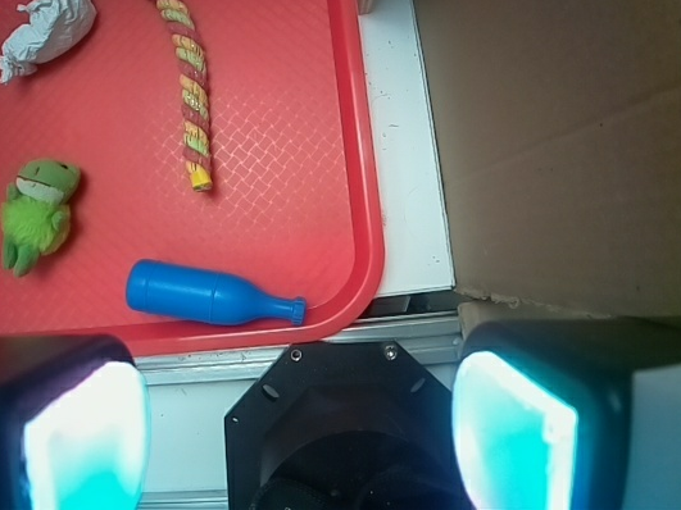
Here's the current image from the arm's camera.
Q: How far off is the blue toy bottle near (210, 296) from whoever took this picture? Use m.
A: About 0.260 m.
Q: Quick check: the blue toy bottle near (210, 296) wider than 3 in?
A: No.
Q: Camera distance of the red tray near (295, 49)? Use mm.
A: About 296 mm.
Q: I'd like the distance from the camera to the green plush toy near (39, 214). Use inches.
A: About 10.2 in.
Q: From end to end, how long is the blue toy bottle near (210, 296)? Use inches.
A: About 4.4 in.
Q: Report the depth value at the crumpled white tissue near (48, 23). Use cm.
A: About 26.9 cm.
